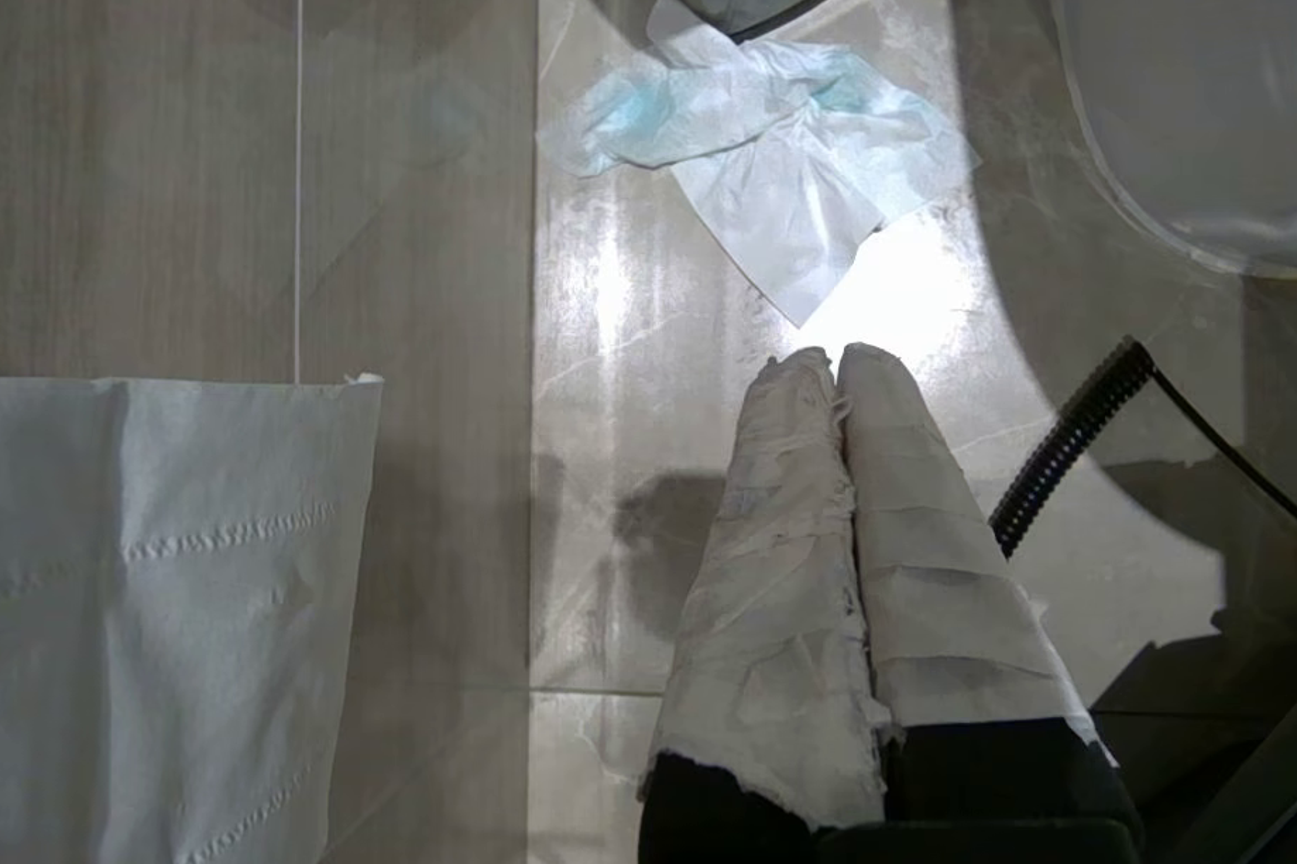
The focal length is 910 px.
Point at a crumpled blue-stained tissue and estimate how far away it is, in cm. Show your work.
Position in the image: (772, 158)
Edge pixels: (708, 230), (834, 45)
Span in pixels = √((834 − 708)² + (230 − 45)²) = 224 px
Physical span ≈ 14.4 cm
Distance from the camera = focal length × physical span ÷ span in pixels = 910 × 14.4 ÷ 224 = 58.5 cm
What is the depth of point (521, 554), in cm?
59.3
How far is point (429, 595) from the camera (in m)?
0.460
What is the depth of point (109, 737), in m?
0.113
